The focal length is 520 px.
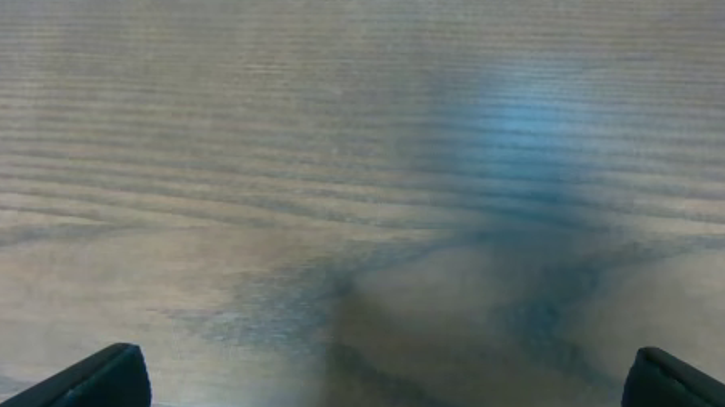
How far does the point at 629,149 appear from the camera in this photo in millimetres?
212

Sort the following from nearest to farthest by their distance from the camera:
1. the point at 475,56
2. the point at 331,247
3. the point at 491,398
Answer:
the point at 491,398
the point at 331,247
the point at 475,56

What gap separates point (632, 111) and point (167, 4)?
233 millimetres

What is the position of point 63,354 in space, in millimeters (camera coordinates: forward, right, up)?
(201, -113, -57)

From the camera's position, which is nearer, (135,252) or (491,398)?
(491,398)

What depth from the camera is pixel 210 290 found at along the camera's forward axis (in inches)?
8.11

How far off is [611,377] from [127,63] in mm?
252

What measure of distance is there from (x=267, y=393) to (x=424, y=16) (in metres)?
0.182

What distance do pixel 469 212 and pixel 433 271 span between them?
0.029 metres

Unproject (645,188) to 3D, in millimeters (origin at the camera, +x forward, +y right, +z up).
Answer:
(205, 114, 6)

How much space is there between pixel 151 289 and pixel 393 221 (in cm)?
9.9

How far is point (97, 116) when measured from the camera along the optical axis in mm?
245

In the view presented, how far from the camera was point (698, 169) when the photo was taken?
0.675ft

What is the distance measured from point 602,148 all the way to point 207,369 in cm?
17.9

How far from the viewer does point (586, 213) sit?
20.3 cm

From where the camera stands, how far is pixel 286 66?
246 mm

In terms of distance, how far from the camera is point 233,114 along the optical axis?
0.781ft

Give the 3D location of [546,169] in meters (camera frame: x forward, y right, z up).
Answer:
(0.212, 0.076, 0.014)

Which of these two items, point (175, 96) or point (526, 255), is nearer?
point (526, 255)

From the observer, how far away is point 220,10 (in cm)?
26.5

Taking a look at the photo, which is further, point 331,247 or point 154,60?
point 154,60

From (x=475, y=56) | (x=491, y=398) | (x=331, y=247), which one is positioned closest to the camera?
(x=491, y=398)

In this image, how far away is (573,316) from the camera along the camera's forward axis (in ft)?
0.618
